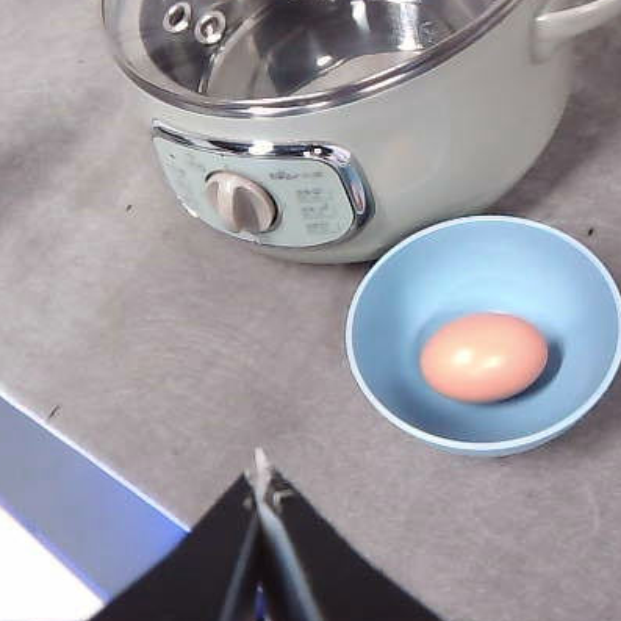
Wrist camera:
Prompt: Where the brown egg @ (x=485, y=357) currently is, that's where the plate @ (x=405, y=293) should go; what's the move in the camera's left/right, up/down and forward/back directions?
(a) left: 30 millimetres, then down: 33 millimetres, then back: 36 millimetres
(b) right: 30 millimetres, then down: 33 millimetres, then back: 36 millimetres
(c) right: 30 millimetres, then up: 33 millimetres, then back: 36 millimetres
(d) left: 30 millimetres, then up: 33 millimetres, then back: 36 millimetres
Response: (b)

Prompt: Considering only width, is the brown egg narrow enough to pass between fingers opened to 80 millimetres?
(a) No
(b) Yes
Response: (b)

